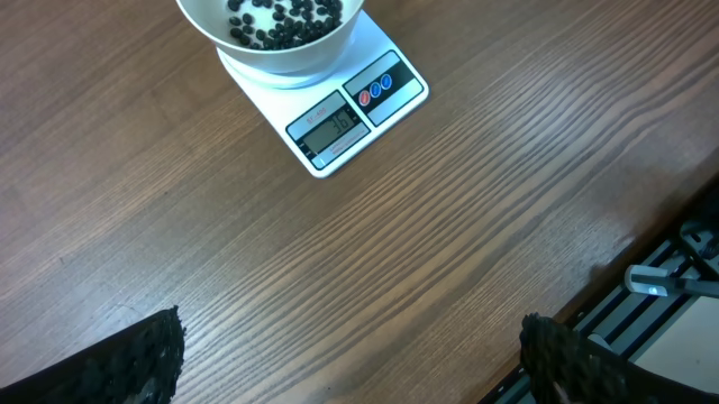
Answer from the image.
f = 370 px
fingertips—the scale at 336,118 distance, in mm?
294mm

